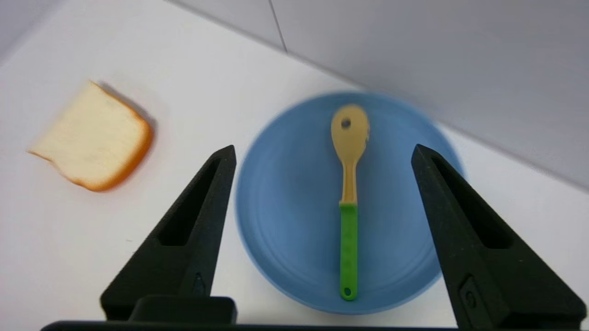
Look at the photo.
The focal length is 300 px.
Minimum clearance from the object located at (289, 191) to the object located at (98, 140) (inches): 5.1
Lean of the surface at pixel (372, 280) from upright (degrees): 87
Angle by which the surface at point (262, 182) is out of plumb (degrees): 70
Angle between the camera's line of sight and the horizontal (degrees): 65
